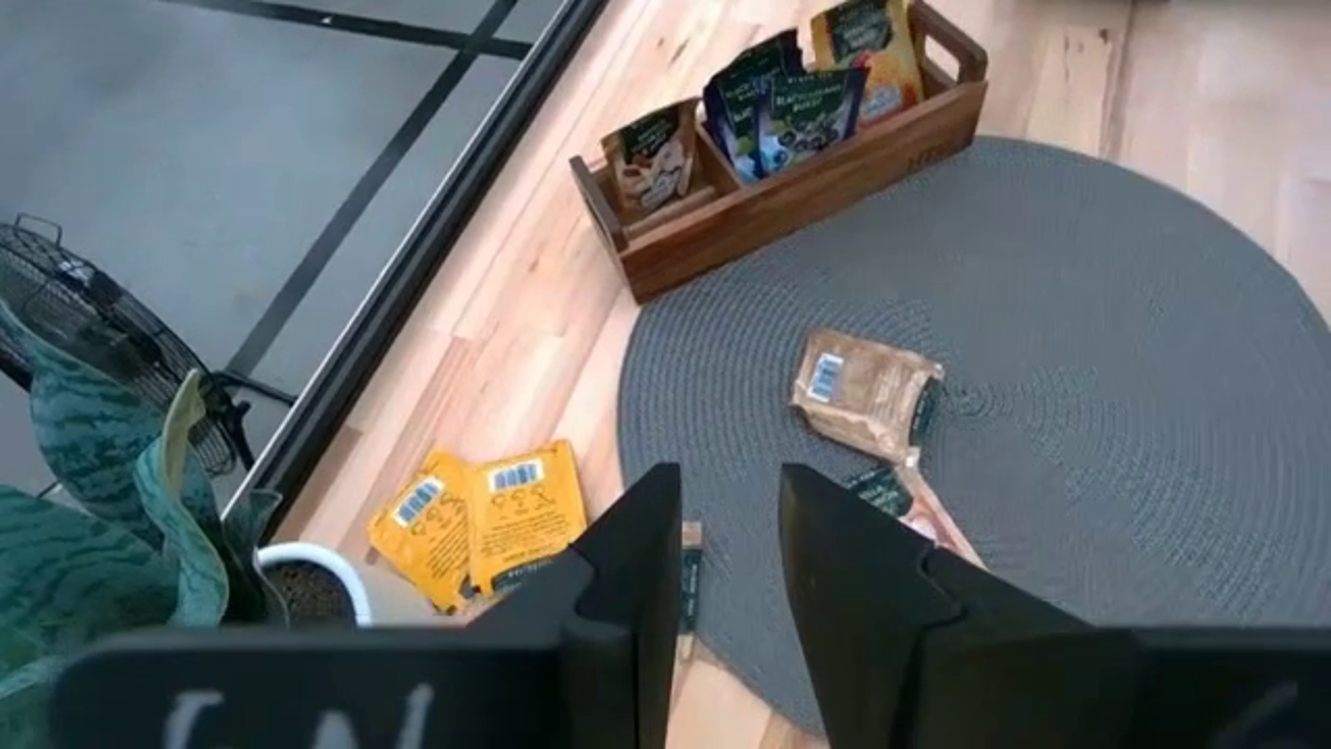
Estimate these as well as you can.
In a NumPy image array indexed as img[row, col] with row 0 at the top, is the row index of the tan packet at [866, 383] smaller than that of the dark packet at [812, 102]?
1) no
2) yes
1
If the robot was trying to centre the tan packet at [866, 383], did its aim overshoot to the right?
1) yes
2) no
2
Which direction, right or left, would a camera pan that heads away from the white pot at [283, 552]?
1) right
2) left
1
